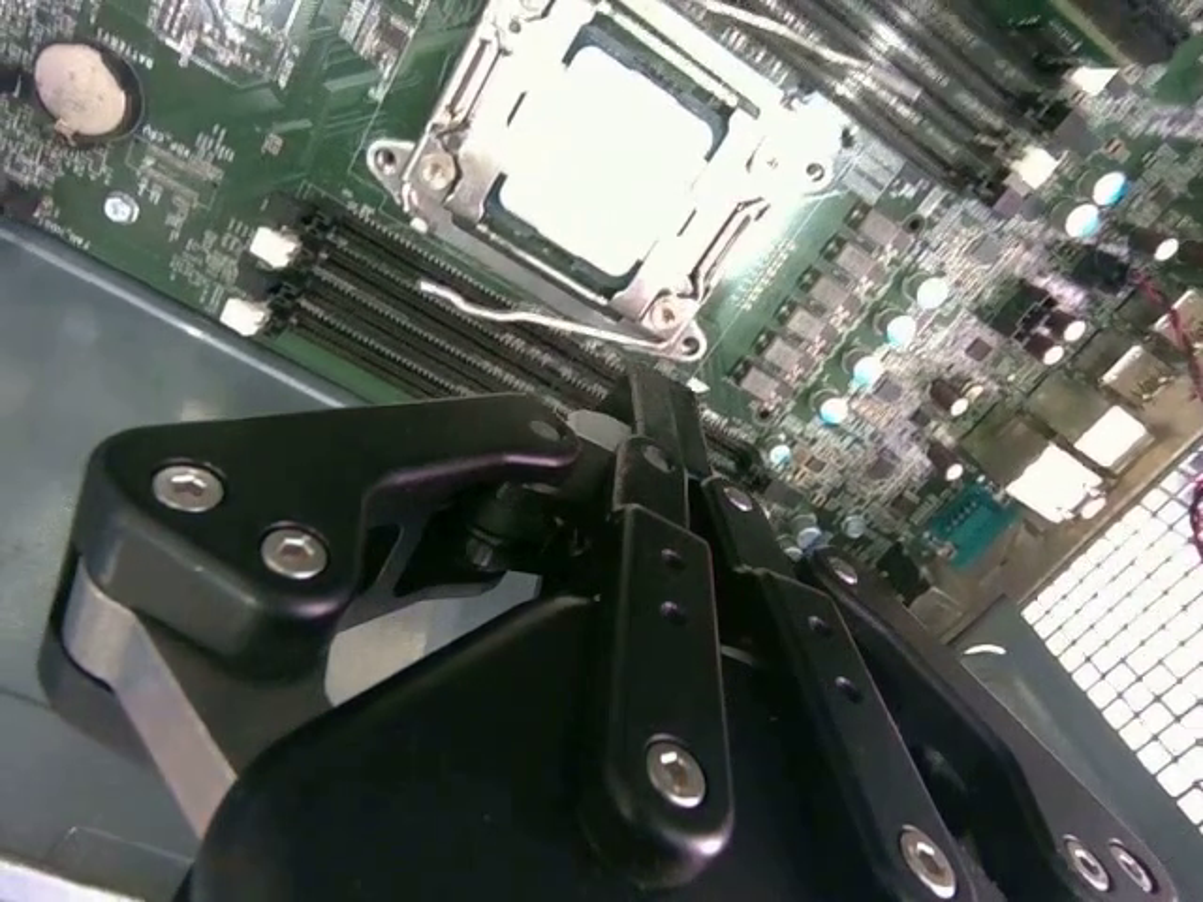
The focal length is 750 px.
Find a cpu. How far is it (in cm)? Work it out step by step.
Pixel: (606, 153)
Endpoints: (551, 239), (654, 84)
Span in the image = √((654 − 551)² + (239 − 84)²) = 186 px
Physical span ≈ 4.4 cm
Depth = focal length × physical span / span in the image = 750 × 4.4 / 186 = 17.7 cm
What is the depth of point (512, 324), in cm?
20.9
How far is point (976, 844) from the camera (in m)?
0.086
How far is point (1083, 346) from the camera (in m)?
0.219
